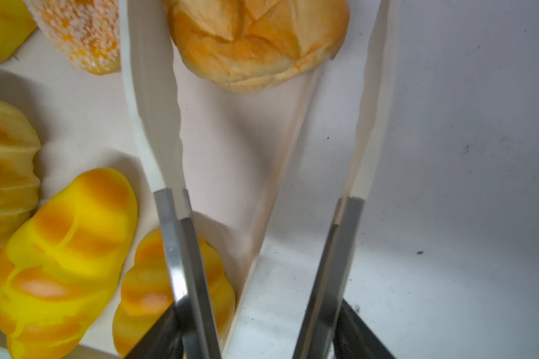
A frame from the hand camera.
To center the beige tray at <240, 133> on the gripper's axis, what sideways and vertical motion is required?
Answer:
11 mm left; 55 mm up
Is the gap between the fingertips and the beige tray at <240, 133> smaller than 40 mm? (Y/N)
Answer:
N
